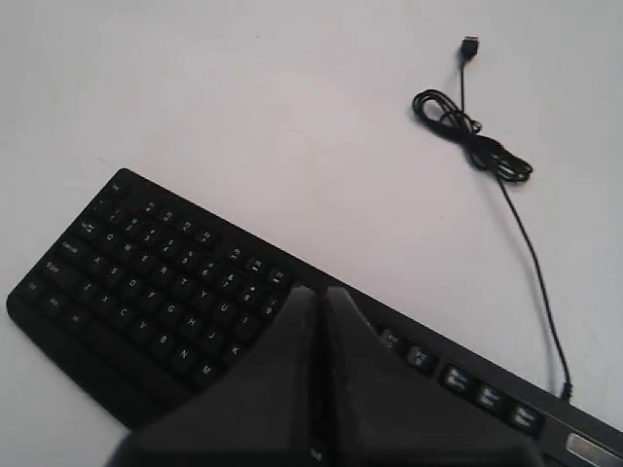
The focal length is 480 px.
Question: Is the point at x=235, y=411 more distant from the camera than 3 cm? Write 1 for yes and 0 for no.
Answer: 1

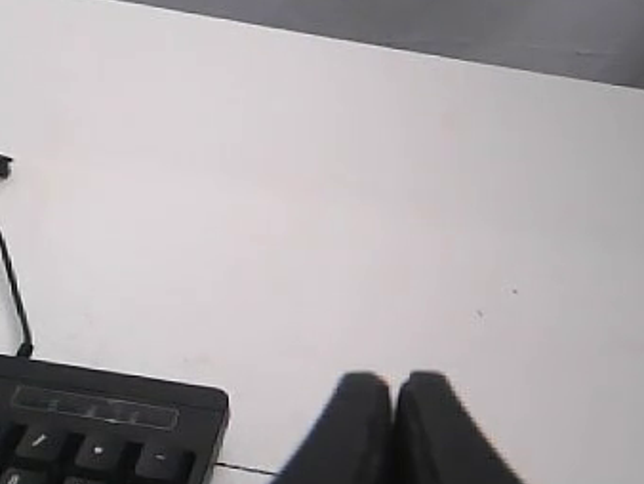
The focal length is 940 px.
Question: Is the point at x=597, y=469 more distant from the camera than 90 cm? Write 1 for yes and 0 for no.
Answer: 0

